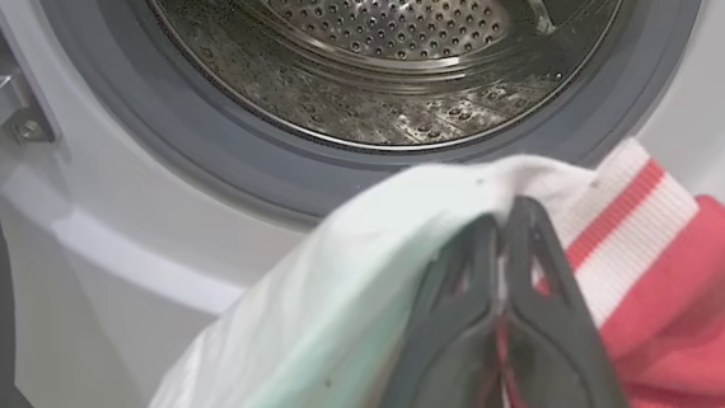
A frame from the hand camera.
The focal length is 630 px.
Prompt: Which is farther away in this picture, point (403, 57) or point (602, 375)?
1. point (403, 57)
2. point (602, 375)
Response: 1

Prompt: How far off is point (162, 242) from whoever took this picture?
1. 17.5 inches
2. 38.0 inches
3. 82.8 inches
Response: 1

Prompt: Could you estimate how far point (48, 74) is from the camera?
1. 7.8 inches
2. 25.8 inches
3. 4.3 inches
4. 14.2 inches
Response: 4

